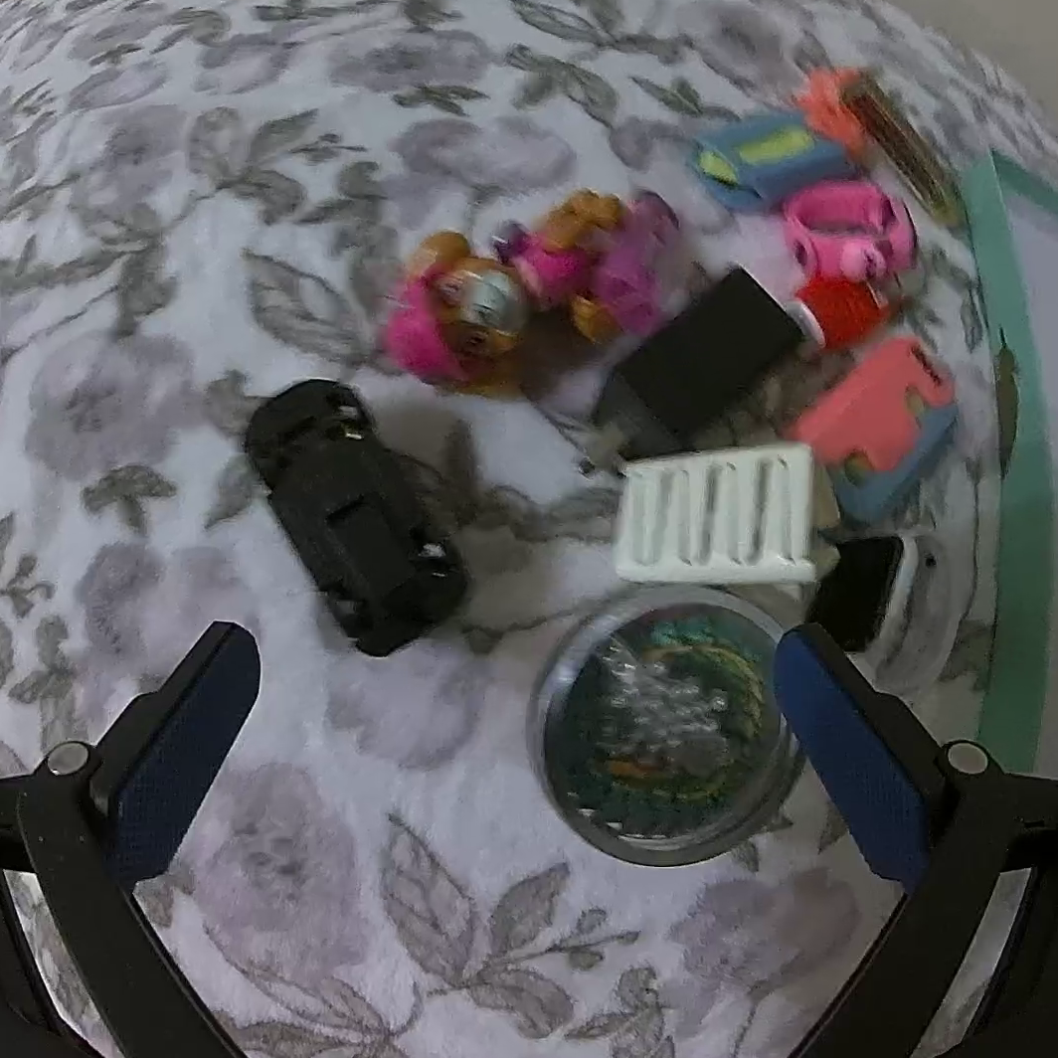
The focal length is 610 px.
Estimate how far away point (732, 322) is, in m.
0.149
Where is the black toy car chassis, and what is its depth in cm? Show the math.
Position in the image: (357, 517)
Edge pixels: (292, 547), (417, 477)
Size in the image = √((417 - 292)² + (547 - 477)²) = 143 px
Real size ≈ 3.6 cm
Depth = focal length · real size / size in the image = 610 · 3.6 / 143 = 15.4 cm
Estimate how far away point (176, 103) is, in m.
0.221
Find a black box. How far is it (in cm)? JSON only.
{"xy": [700, 358], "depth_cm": 14.7}
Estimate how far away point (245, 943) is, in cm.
12.5
